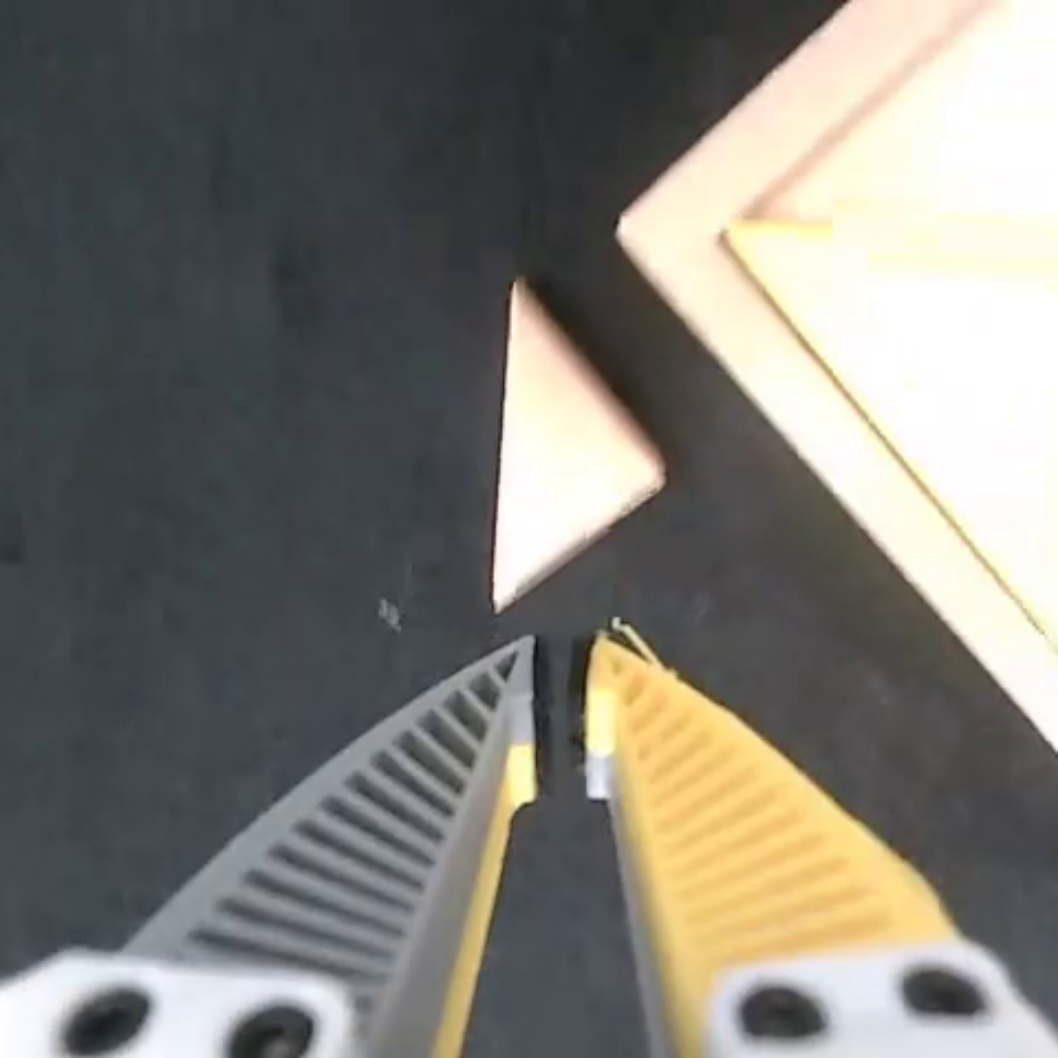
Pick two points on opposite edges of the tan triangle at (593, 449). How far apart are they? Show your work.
True span ≈ 2.5 cm
Endpoints: (498, 444), (657, 453)
Span in the image = √((657 - 498)² + (453 - 444)²) = 159 px
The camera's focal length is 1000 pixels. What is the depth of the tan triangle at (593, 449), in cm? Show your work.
Distance from the camera = focal length · true span / span in the image = 1000 · 2.5 / 159 = 15.7 cm
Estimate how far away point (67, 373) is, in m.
0.166
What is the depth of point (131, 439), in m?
0.168
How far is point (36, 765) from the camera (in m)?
0.195
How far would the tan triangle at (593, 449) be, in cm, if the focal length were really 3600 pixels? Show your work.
Distance from the camera = focal length · true span / span in the image = 3600 · 2.5 / 159 = 56.6 cm
